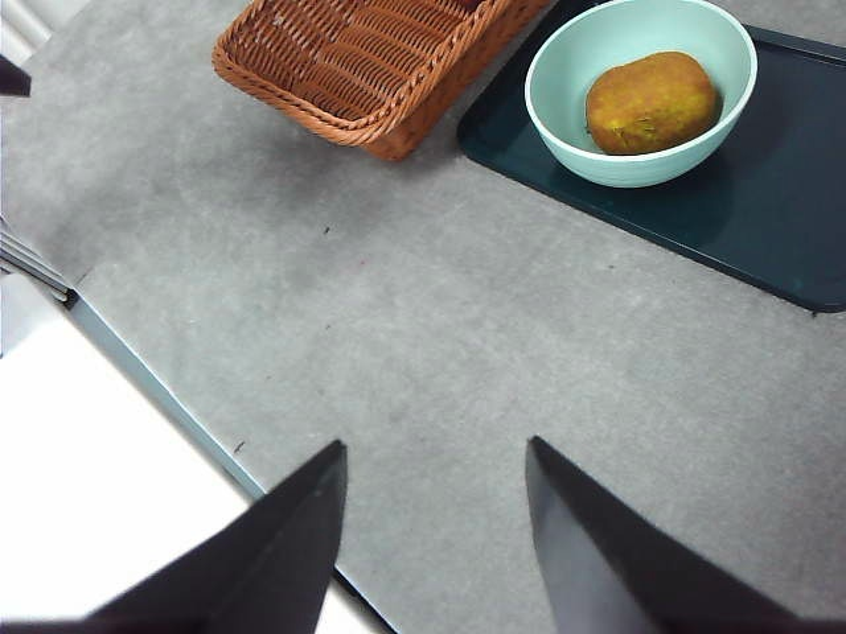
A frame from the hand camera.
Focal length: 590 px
Q: How far must I push the gripper forward so the fingertips line up with the teal bowl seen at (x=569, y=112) (m)? Tell me briefly.
A: Approx. 0.295 m.
Q: In the tool frame, what's the up-or-down component of the offset to the brown oval fruit from the tool axis (m)? Tell me briefly.
A: Shift 0.062 m up to line up.
Q: How far are the gripper fingertips from the plate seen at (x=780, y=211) (m)? Tell me briefly.
A: Close to 0.290 m.
Q: How far away along the pointing direction is the brown oval fruit from the gripper fingertips (m)? Tell me briefly.
A: Still 0.246 m.
Q: Left or right of the claw is the teal bowl? Tell me briefly.
A: Looks like right.
